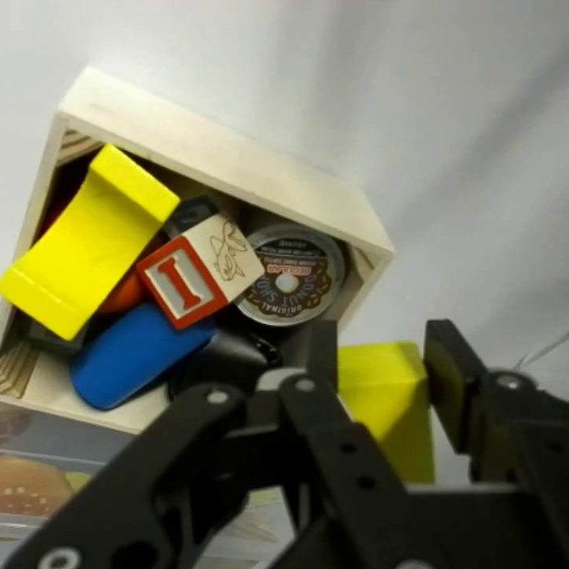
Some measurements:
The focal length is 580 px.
Is the horizontal gap from the yellow arched block at 91,245 to the left edge bigger than half the image width?

No

If the blue block at 136,355 tows the coffee pod behind it, which way is the pair heading in the image, left or right?

Left

In the camera's view, should the gripper head right or left to get from the coffee pod to the blue block at 136,355?

Left

False or true: from the camera, it is false that the letter block at 180,285 is left of the yellow arched block at 91,245?

True

If the robot turns its camera a little to the right, does the letter block at 180,285 move toward the middle of the view?

No

